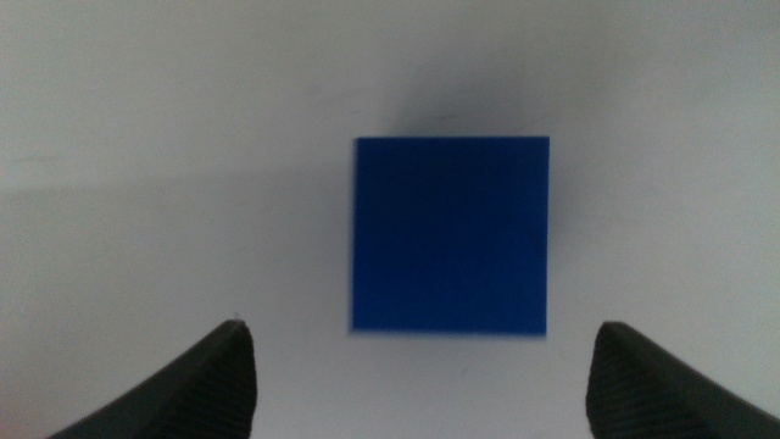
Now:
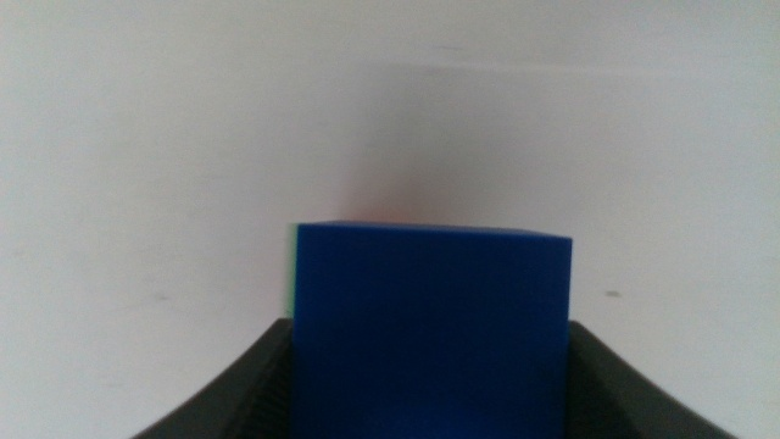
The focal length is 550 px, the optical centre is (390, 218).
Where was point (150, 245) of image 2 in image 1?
out of view
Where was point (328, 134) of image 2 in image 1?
out of view
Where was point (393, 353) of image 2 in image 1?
moved
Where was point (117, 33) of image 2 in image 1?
out of view
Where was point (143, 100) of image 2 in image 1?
out of view
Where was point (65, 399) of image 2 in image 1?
out of view
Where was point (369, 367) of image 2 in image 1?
moved
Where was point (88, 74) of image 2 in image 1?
out of view
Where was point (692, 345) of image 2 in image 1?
out of view
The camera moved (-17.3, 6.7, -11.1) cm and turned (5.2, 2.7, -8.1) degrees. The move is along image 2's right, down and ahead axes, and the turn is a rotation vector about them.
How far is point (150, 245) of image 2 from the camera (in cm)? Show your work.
In image 1: out of view, so can't triangulate
Depth by eye ≈ 30.9 cm
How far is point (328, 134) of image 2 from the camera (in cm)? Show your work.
In image 1: out of view, so can't triangulate
Depth by eye ≈ 31.0 cm
